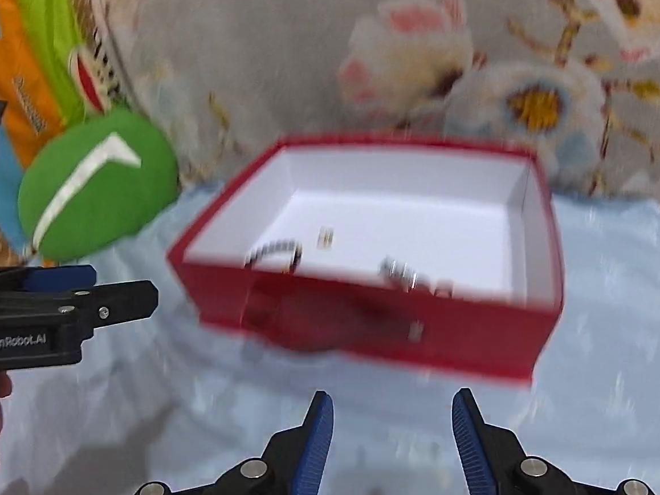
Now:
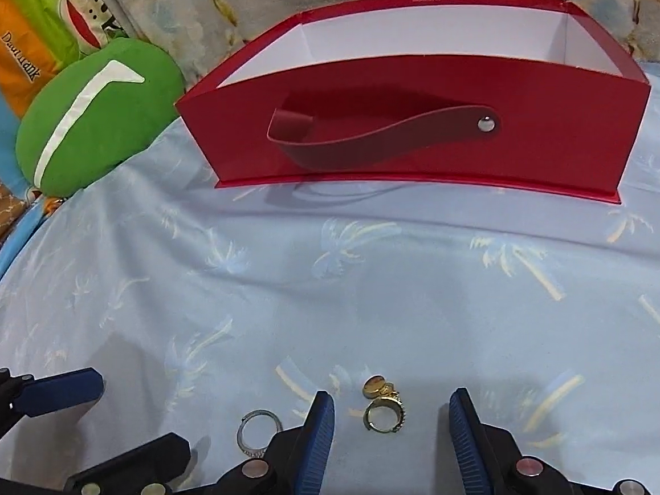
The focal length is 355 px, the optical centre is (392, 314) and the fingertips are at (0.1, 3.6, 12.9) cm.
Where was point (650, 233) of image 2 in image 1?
[551, 418]
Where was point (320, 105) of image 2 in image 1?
[285, 298]
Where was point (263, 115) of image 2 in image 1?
[238, 291]
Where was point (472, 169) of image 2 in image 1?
[406, 355]
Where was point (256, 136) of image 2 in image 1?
[233, 302]
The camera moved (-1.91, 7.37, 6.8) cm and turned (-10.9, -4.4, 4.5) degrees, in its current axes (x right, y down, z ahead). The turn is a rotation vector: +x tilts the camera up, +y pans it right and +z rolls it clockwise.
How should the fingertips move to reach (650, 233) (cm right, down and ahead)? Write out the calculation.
Same point in image 1: (551, 418)
Lens distortion: too large to triangulate
Depth ≈ 17.7 cm
Right of the camera ≈ 16.3 cm
Down from the camera ≈ -5.1 cm
Offset = (right, down, depth) - fingertips = (16.3, -5.1, 17.7) - (0.1, 3.6, 12.9) = (16.2, -8.7, 4.8) cm
Between the fingers? no
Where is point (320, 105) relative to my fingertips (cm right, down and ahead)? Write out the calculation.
Same point in image 1: (285, 298)
Lens distortion: too large to triangulate
Depth ≈ 19.2 cm
Right of the camera ≈ -4.6 cm
Down from the camera ≈ -13.1 cm
Offset = (right, down, depth) - fingertips = (-4.6, -13.1, 19.2) - (0.1, 3.6, 12.9) = (-4.7, -16.7, 6.3) cm
Between the fingers? no
